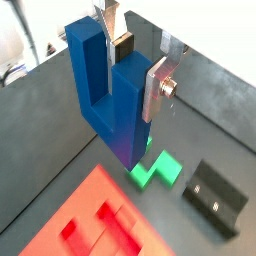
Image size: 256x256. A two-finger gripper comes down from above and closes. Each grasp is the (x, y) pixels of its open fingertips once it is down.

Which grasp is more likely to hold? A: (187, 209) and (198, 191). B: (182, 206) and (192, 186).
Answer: A

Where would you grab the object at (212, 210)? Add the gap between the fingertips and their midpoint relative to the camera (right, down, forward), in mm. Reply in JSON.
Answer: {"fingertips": [[193, 218], [214, 206]], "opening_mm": 58, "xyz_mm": [186, 146, 365]}

